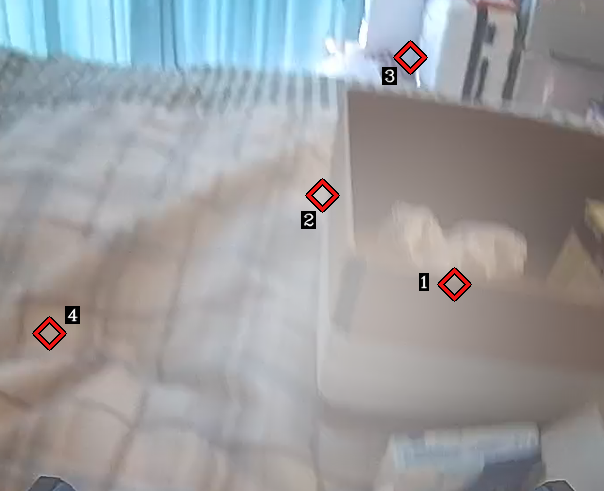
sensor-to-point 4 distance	29.1 cm
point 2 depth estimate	42.8 cm
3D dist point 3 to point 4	219.2 cm
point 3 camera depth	221.4 cm
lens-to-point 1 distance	20.7 cm
